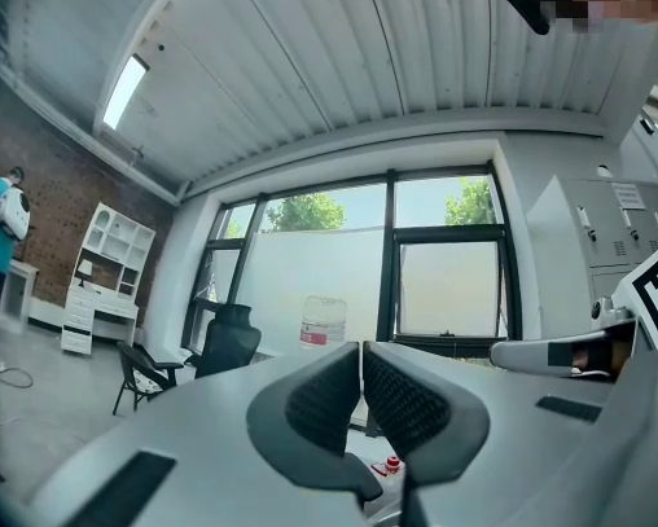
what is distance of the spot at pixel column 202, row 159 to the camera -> Maybe 2618 millimetres.
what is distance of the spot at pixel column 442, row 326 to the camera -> Maybe 1383 millimetres.
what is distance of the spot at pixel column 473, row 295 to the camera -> Maybe 1311 millimetres.
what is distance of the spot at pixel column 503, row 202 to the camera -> Maybe 1194 millimetres.
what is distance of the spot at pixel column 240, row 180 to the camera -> Maybe 2605 millimetres.
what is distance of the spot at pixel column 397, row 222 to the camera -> Maybe 1740 millimetres.
